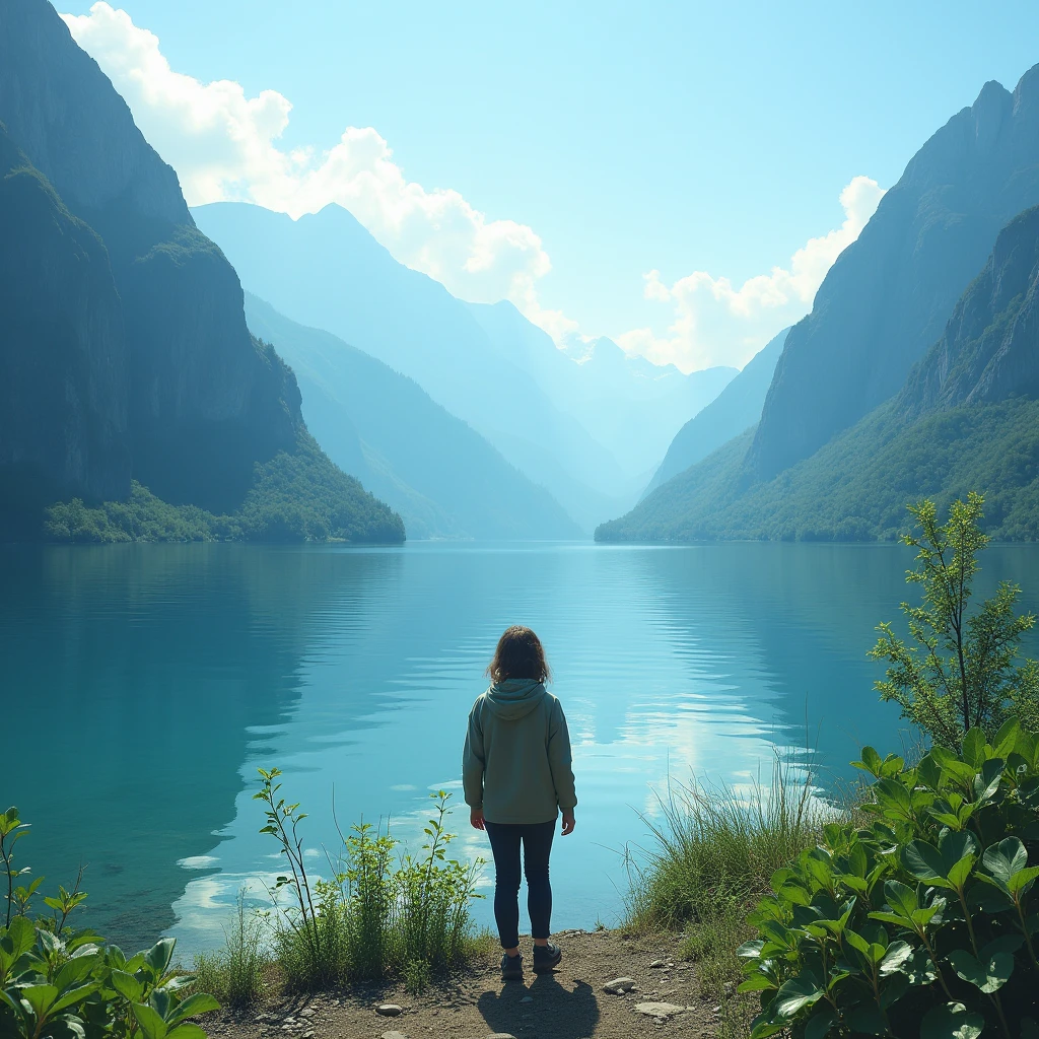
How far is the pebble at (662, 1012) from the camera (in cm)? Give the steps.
Endpoints: (634, 1008), (684, 1010)
Physical size ≈ 28.9 cm
Size in pixels = √((684 − 634)² + (1010 − 1008)²) = 50 px
Focal length ≈ 900 px
Depth = focal length × physical size ÷ size in pixels = 900 × 28.9 ÷ 50 = 520.2 cm
